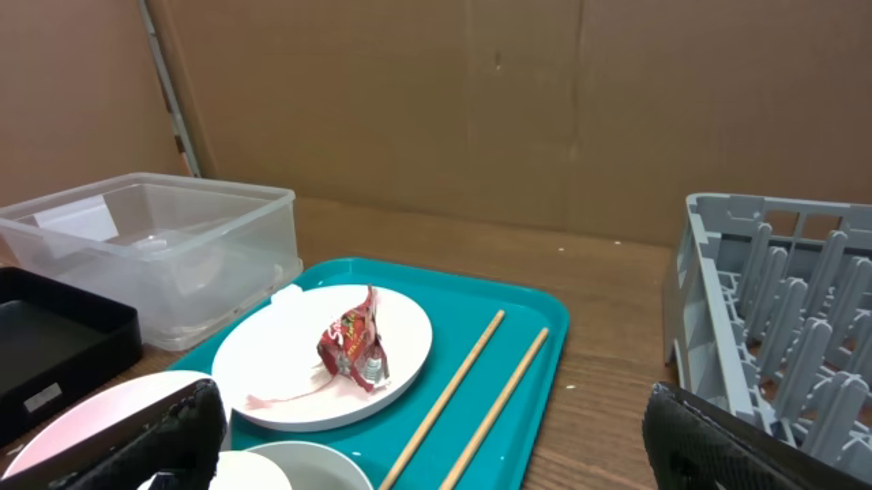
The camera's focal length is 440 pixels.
### left shift needed to align gripper with the teal plastic tray at (x=525, y=302)?
(a) Yes
(b) No
b

### How far must the jaws travel forward to reach the level of the teal plastic tray at (x=525, y=302)?
(a) 22.4 inches
(b) 12.3 inches
b

### Would the hand remain short of the round white plate at (x=273, y=361) following a 20 inches forward move along its axis?
(a) Yes
(b) No
b

### How far does the arm still need to advance before the fingertips are even with the crinkled red-and-white snack wrapper at (x=352, y=339)?
(a) 8.5 inches
(b) 18.4 inches
a

### Which way should the end effector shift to line up with the round white plate at (x=273, y=361), left or right?
(a) right
(b) left
b

### Which way should the end effector shift to line up with the crinkled red-and-white snack wrapper at (x=352, y=339), left or right?
(a) right
(b) left
b

